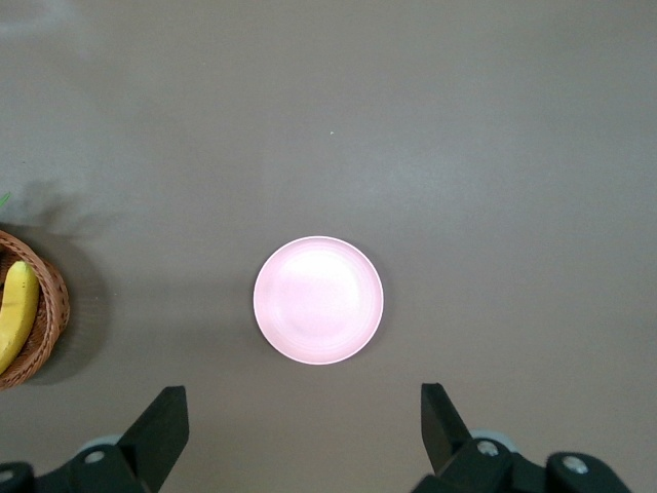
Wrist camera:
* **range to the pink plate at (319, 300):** 0.617 m.
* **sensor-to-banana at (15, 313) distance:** 0.574 m.
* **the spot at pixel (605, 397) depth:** 0.629 m.
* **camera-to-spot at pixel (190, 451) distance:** 0.645 m.
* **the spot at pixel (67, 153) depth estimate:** 0.617 m.
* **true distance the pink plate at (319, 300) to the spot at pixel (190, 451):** 0.331 m.
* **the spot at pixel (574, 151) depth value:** 0.604 m.
